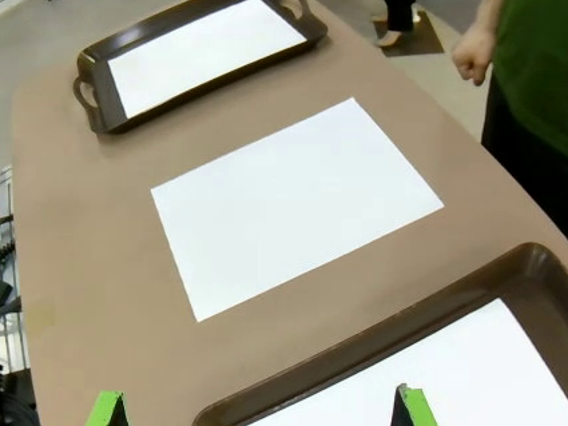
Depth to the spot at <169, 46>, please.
Approximately 79.7 centimeters.
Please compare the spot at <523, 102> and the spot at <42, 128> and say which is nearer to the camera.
The spot at <523, 102>.
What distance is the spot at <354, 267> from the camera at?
Approximately 48.3 centimeters.
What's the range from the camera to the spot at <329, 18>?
Approximately 76.6 centimeters.
